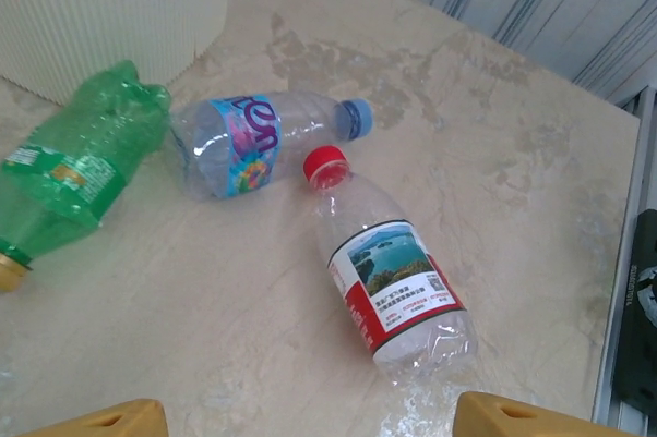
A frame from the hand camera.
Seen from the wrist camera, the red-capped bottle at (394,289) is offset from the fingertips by two inches to the right.
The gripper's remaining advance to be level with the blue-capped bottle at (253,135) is eight inches.
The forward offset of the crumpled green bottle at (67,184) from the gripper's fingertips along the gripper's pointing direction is six inches.
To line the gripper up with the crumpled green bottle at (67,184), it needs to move five inches to the left.
